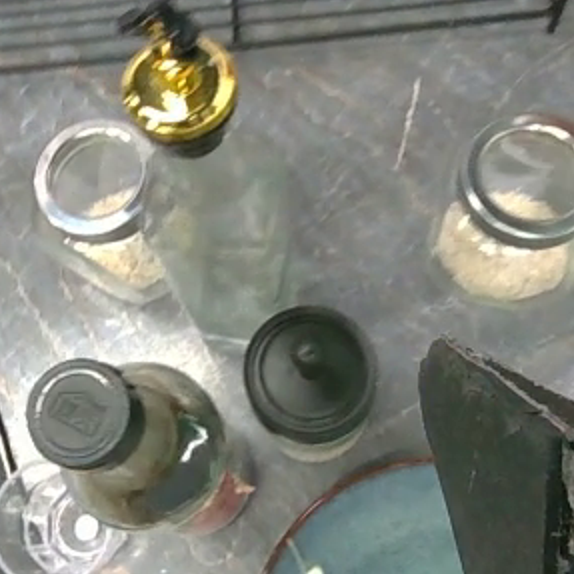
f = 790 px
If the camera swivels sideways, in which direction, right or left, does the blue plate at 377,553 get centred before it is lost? Right.
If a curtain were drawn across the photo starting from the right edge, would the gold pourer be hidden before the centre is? No.
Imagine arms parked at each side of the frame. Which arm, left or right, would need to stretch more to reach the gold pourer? Right.
